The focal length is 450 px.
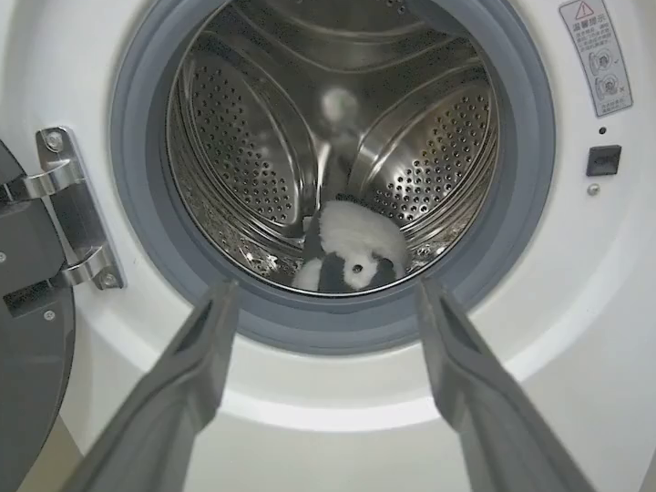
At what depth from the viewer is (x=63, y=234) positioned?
37.0 centimetres

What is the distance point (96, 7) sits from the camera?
305mm

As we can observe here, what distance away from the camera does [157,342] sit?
42.6 centimetres

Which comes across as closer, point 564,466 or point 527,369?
point 564,466

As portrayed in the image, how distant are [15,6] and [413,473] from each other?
0.524 m

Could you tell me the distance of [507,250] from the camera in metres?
0.359

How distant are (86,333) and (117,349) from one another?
0.031 m

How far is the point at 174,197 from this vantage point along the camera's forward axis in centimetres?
40.6

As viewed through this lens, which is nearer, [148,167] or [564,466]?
[564,466]

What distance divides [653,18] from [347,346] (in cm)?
33.5

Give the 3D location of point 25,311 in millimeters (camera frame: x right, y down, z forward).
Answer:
(-227, 49, 329)

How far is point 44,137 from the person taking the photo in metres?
0.342

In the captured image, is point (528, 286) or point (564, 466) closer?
point (564, 466)

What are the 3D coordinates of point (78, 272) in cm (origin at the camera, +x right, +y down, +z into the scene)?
(-20.1, 2.2, 35.7)

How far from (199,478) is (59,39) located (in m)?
0.441

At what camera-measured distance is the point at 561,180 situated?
1.101 ft

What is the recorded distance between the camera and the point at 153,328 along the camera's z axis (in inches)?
16.54

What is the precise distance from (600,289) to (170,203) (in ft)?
1.242

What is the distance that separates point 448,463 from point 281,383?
7.60 inches

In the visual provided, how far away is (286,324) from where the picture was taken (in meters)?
0.416

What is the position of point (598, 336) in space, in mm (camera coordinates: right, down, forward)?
(229, 77, 367)
